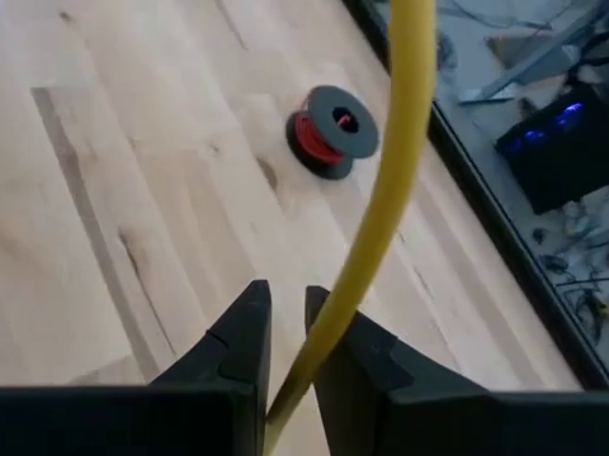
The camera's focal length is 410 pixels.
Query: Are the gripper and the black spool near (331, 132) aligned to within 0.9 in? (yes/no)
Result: No.
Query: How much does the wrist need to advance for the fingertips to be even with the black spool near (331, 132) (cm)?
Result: Roughly 21.1 cm.
